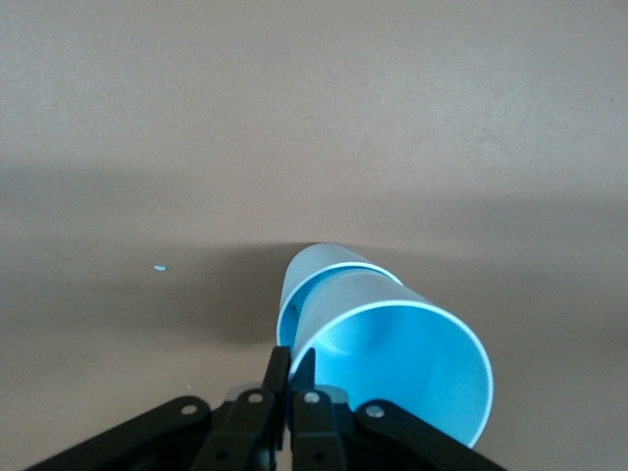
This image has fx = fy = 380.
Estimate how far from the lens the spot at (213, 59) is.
About 24 centimeters

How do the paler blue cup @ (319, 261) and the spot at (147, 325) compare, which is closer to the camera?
The paler blue cup @ (319, 261)

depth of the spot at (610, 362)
About 34 centimeters

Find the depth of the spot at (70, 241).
About 25 centimeters

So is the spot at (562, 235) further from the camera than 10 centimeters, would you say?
Yes

